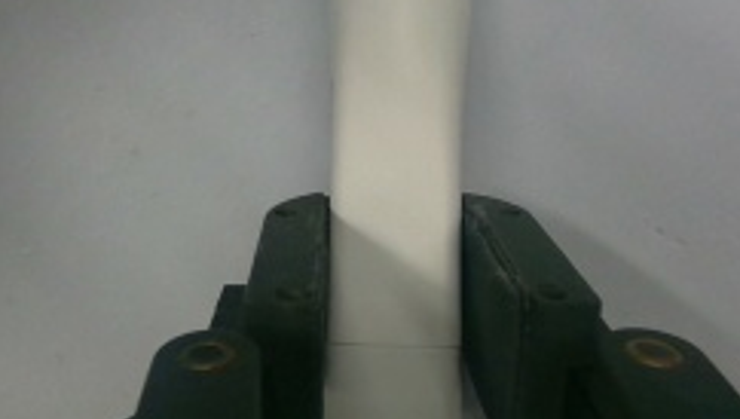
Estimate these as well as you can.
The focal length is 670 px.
The white plastic tube at (399,133) lies at roughly 8.4cm from the camera.
The spot at (588,96) lies at roughly 11.4cm from the camera.
The spot at (380,22) lies at roughly 8.7cm from the camera.
The spot at (701,81) lies at roughly 11.1cm from the camera.
The spot at (561,411) lies at roughly 7.2cm from the camera.
The spot at (267,227) lies at roughly 8.6cm from the camera.
